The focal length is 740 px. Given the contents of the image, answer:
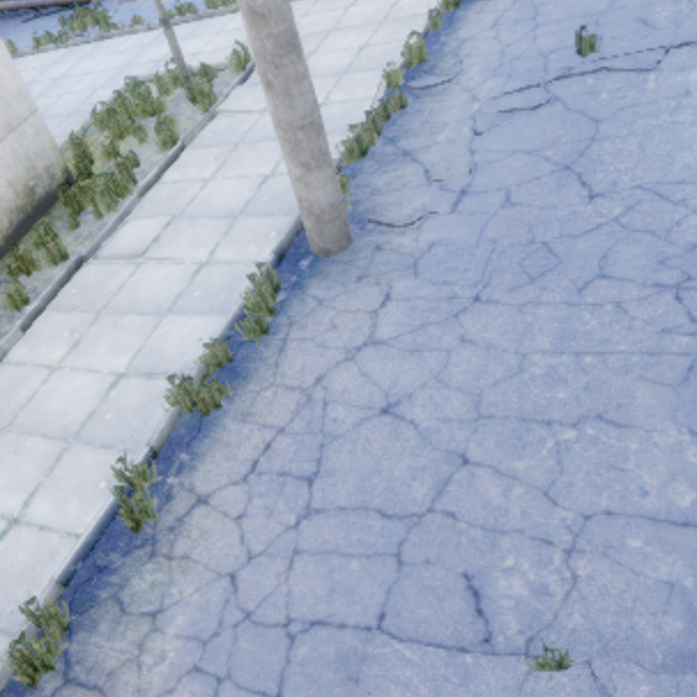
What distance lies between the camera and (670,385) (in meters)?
6.07

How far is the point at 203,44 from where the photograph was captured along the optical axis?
15733 millimetres

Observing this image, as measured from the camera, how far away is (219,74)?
1410cm

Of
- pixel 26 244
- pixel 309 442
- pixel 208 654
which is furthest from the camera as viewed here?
pixel 26 244

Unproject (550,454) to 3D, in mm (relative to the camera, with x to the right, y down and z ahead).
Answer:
(1487, 832, 5791)

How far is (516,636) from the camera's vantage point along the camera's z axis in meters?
4.74

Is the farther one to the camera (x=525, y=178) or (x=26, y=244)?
(x=26, y=244)

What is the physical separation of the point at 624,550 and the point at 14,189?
9.83 metres

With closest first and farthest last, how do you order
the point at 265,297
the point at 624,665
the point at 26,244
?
the point at 624,665, the point at 265,297, the point at 26,244

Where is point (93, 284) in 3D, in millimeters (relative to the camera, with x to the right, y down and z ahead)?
(-3406, -828, 9453)

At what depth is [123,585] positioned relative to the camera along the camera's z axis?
18.5ft

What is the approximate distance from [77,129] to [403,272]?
28.2ft

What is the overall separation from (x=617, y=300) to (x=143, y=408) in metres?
4.55

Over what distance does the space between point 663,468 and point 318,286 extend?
158 inches

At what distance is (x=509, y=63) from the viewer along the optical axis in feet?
36.6

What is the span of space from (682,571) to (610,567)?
0.40 m

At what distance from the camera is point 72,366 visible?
8147 mm

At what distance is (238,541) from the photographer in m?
5.76

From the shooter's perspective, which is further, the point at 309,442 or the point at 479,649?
the point at 309,442

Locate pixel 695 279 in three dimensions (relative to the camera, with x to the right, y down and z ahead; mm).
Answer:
(2917, -544, 6910)

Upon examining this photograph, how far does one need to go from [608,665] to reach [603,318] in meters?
3.23

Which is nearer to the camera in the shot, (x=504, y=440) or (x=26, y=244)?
(x=504, y=440)

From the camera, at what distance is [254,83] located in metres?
13.1
